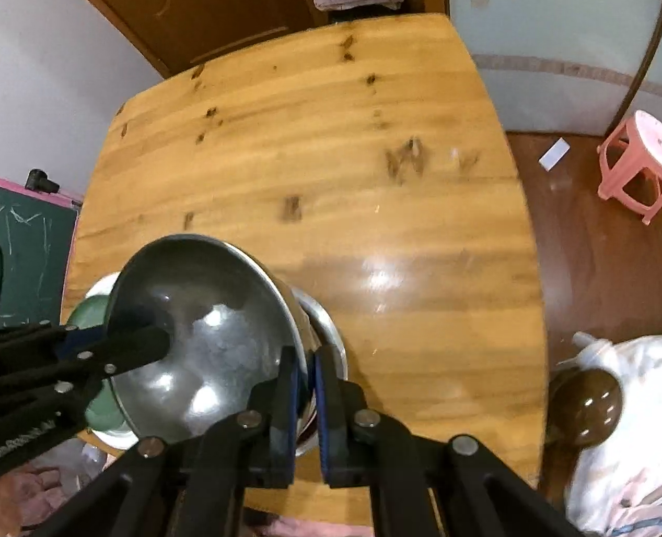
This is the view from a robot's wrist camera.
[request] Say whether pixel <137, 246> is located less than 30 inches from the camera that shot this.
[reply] yes
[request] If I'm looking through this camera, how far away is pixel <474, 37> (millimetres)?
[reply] 622 millimetres from the camera.
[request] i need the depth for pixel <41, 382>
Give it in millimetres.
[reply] Roughly 78 millimetres.
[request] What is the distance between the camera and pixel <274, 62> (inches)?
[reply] 16.2 inches from the camera.
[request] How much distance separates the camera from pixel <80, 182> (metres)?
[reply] 0.906 metres.
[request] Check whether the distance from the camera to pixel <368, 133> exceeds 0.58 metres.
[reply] no
